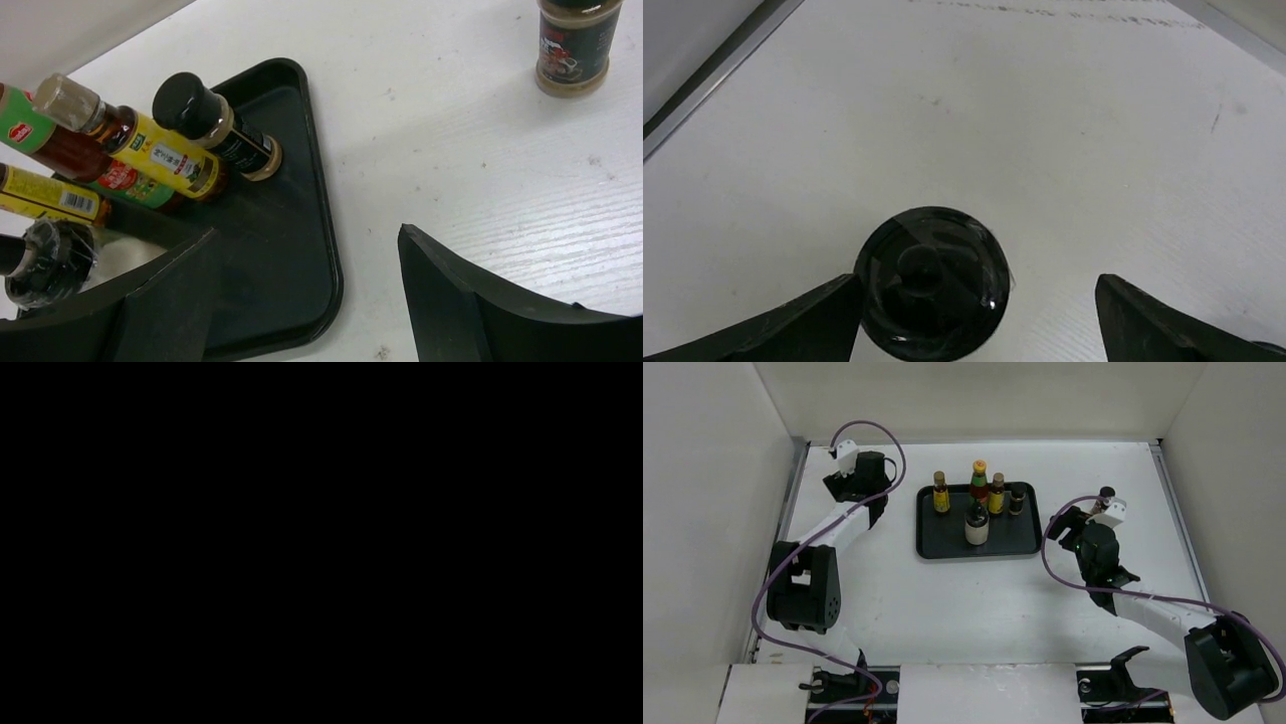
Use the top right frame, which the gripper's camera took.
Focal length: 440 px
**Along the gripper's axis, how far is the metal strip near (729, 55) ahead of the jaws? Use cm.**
21.2 centimeters

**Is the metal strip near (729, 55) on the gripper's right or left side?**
left

